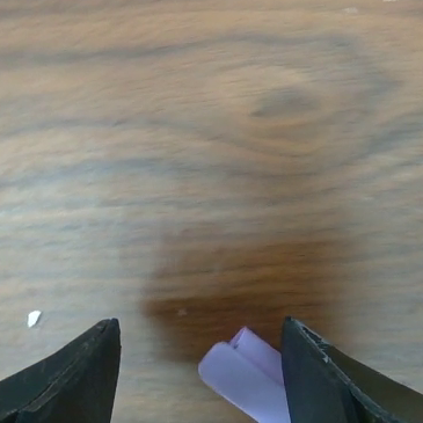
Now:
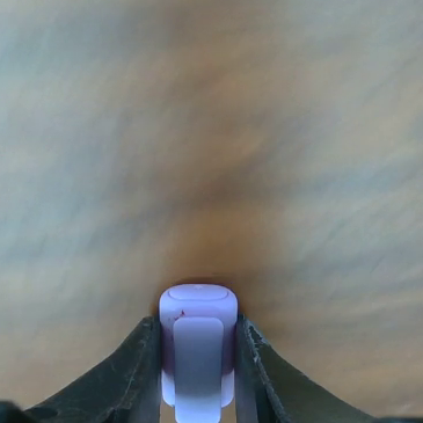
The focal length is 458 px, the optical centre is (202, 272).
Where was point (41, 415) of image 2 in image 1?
on the gripper
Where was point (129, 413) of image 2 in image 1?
on the gripper
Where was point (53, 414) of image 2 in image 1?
on the gripper
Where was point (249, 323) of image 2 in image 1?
on the gripper
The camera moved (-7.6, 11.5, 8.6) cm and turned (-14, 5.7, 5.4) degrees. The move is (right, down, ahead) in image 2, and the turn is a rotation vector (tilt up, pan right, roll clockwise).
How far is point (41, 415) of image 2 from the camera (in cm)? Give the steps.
Same point in image 1: it moves with the camera, so can't triangulate
Estimated depth: about 7.0 cm
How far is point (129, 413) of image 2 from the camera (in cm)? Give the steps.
Same point in image 1: it moves with the camera, so can't triangulate
Estimated depth: about 7.5 cm
